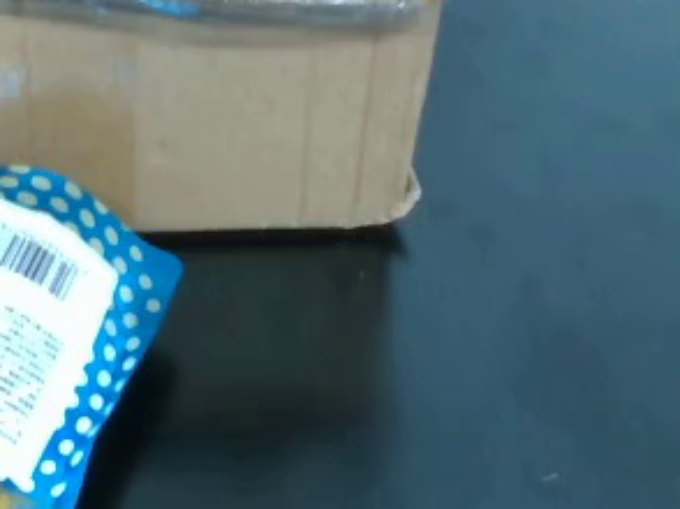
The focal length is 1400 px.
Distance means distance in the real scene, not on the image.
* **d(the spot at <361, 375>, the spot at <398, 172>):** 8.1 centimeters
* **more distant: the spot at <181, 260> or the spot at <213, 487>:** the spot at <181, 260>
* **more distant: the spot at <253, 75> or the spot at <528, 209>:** the spot at <528, 209>
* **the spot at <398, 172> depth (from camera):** 50.2 centimeters
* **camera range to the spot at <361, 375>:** 46.2 centimeters
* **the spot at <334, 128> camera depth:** 48.5 centimeters
